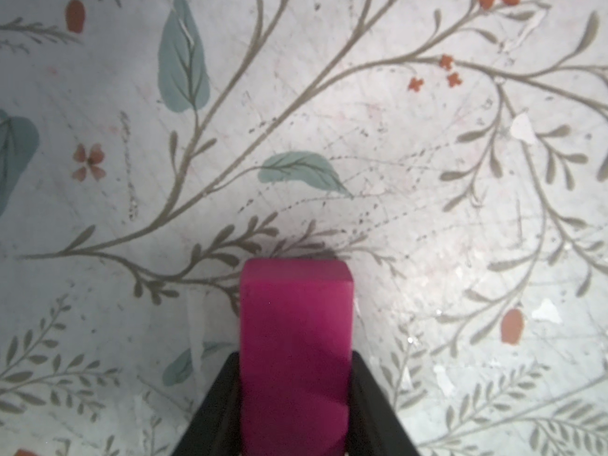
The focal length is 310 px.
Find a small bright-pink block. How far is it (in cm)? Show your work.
Location: (296, 313)
Opposite edges: (240, 364), (350, 364)
Size in the image = 350 − 240 = 110 px
Actual size ≈ 2.8 cm
Distance from the camera = focal length × actual size ÷ size in the image = 310 × 2.8 ÷ 110 = 7.9 cm
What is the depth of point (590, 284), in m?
0.095
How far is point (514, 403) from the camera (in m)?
0.099
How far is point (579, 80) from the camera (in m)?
0.088
